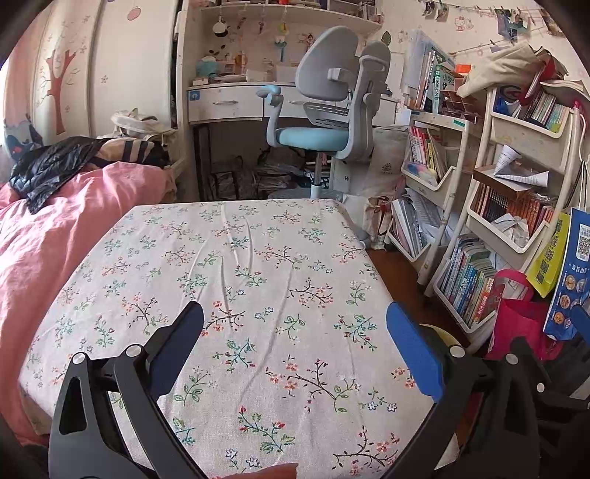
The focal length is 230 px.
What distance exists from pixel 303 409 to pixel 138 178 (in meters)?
0.700

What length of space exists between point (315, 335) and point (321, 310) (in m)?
0.035

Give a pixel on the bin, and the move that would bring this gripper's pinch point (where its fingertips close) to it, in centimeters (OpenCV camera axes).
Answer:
(441, 334), offset (6.4, 0.6, -5.4)

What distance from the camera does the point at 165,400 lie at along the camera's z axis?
13.9cm

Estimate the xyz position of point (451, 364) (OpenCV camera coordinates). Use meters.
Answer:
(0.056, 0.045, 0.057)

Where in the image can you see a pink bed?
(55, 240)

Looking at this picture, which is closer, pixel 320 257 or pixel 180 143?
pixel 320 257

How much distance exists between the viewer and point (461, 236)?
0.638 m

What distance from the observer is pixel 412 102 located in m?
0.695

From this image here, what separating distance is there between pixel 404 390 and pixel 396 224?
0.864 metres

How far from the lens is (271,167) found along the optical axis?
151.6cm

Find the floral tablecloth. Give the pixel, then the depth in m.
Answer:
[236,280], 0.288 m

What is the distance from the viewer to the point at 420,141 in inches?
29.10

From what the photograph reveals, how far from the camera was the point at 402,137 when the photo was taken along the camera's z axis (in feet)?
2.762

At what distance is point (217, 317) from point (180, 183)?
107.2 centimetres

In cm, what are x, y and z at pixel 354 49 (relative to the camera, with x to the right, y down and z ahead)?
(20.8, -65.2, 55.5)

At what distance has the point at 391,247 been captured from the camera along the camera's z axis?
3.500 ft

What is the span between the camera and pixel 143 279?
27.2 cm

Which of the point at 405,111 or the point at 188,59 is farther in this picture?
the point at 405,111
